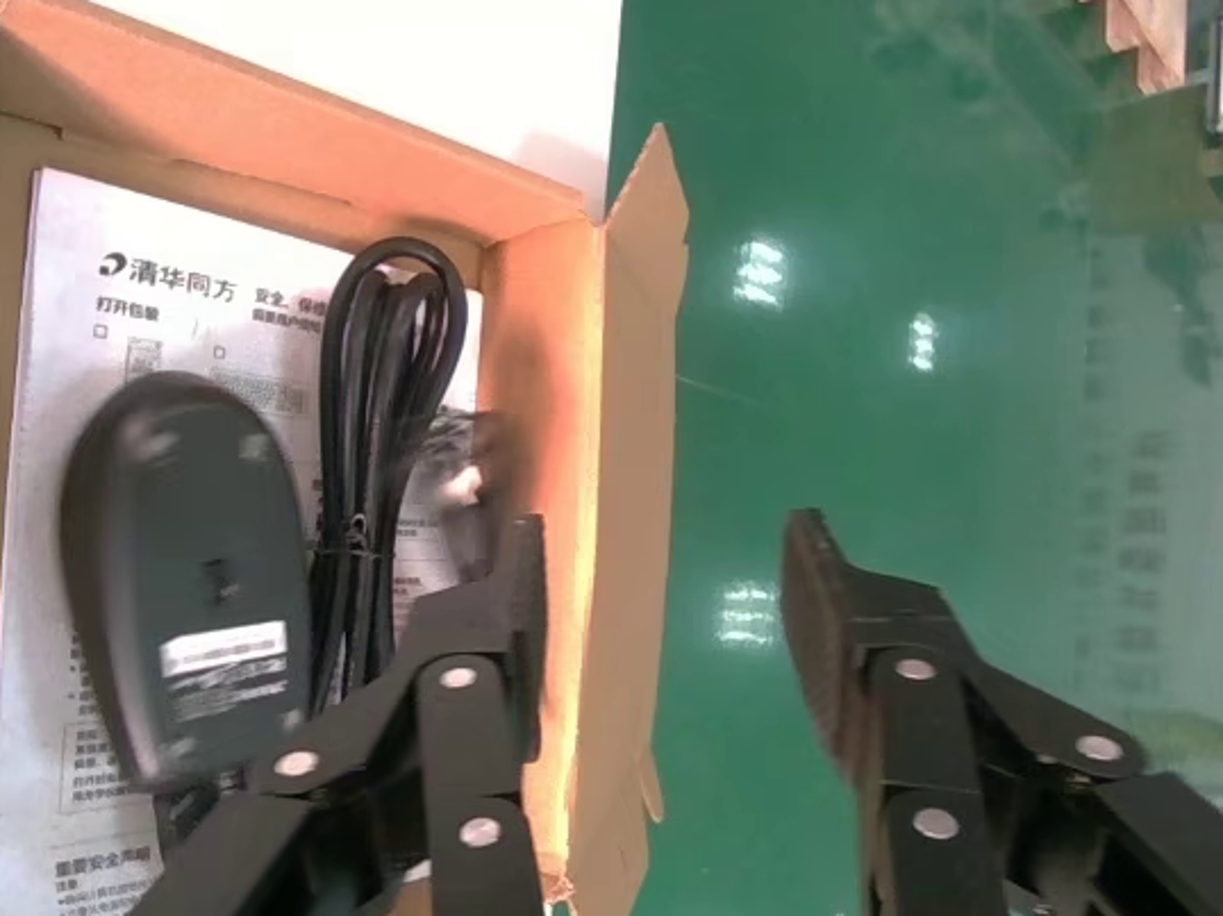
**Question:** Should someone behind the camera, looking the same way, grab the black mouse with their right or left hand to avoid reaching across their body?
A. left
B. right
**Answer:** A. left

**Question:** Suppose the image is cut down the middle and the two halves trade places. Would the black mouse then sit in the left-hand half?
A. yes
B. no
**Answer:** B. no

